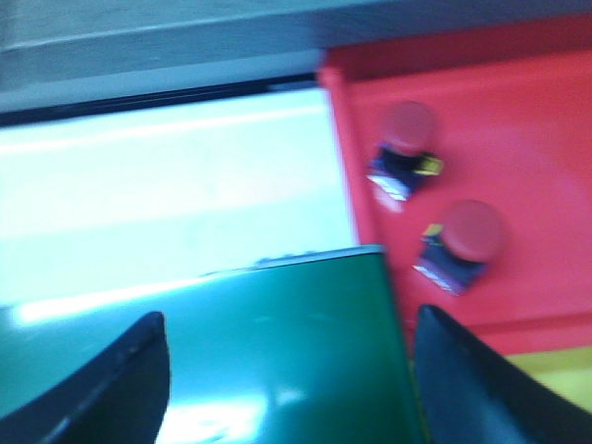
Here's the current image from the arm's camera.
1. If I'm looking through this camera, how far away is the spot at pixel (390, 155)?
33.2cm
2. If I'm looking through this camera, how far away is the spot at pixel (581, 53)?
41.9cm
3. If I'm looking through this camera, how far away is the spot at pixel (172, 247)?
36.8cm
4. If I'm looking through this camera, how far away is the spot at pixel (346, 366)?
26.7cm
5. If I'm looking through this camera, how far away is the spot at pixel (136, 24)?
32.7cm
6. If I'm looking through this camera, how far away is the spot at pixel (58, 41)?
32.4cm
